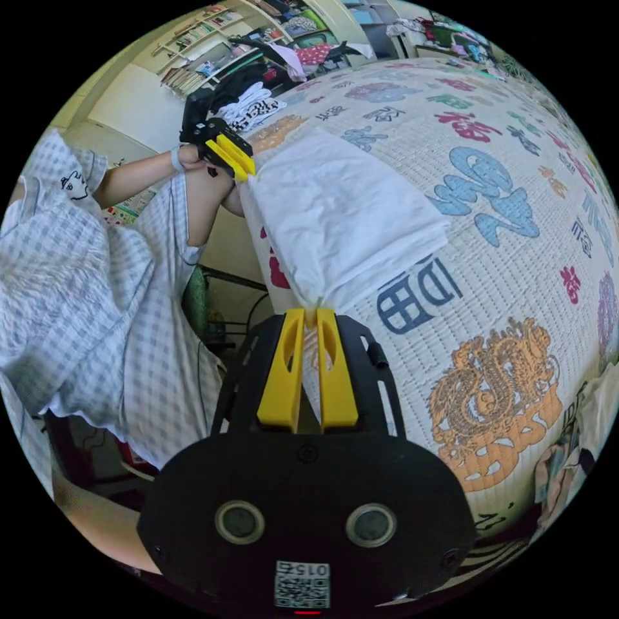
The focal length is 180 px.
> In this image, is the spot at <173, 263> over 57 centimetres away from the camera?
No.
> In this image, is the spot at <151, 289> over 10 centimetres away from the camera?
Yes.
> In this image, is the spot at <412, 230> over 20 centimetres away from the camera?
No.
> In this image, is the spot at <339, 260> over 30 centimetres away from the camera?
No.
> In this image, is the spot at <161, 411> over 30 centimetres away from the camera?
No.
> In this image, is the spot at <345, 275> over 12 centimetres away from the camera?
Yes.
